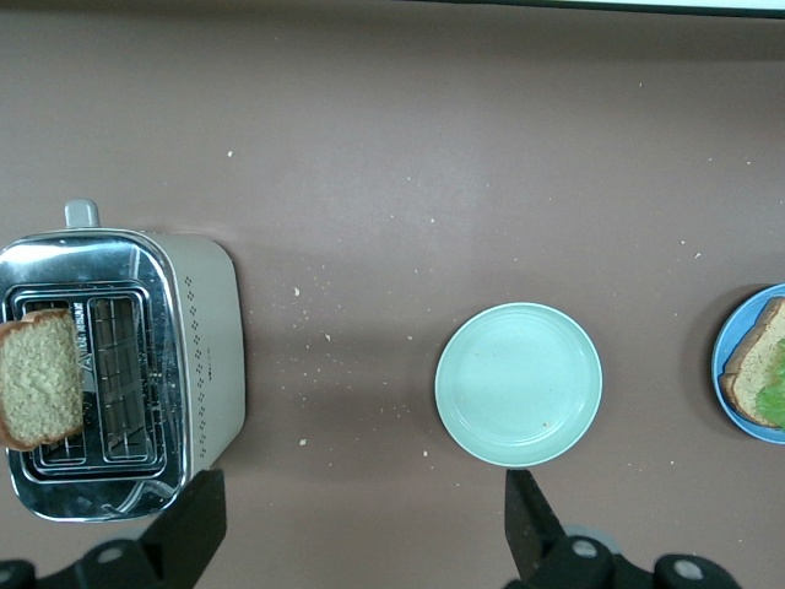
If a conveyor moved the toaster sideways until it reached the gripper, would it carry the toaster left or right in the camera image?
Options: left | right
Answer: right
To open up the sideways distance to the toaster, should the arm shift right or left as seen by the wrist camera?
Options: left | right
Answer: right
